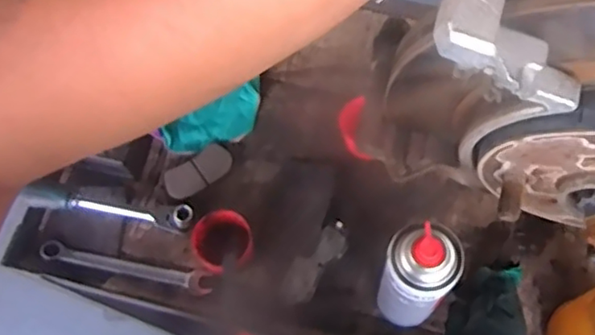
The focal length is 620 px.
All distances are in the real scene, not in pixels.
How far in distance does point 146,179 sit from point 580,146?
0.604 meters

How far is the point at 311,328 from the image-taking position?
0.687 meters

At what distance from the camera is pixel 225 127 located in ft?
2.654

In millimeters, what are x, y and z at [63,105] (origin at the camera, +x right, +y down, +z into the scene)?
(-101, -27, 273)

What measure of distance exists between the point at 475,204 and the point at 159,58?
0.566 meters

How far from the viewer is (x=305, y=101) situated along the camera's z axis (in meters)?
0.835

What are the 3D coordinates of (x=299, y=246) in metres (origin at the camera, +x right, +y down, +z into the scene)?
(0.003, 0.092, 0.721)

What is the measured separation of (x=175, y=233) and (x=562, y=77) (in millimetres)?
579

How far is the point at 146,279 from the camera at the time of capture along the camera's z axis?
28.82 inches

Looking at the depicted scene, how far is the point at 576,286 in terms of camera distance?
2.291ft

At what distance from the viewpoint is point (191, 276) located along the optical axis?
73.7cm

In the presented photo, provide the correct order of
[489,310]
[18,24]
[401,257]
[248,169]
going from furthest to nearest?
[248,169], [489,310], [401,257], [18,24]

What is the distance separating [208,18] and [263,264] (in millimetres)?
508

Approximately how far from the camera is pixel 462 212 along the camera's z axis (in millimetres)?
750

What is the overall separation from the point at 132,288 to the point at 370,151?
1.487 ft

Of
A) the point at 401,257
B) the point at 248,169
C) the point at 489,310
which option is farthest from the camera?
the point at 248,169

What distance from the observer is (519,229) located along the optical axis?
0.734 m

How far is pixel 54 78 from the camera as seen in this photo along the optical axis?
264mm

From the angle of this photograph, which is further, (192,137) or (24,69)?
(192,137)

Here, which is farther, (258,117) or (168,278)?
(258,117)

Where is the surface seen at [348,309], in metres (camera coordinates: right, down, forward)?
(0.058, 0.161, 0.702)

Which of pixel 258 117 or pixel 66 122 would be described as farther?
pixel 258 117

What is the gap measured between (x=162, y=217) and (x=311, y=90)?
26.1 cm
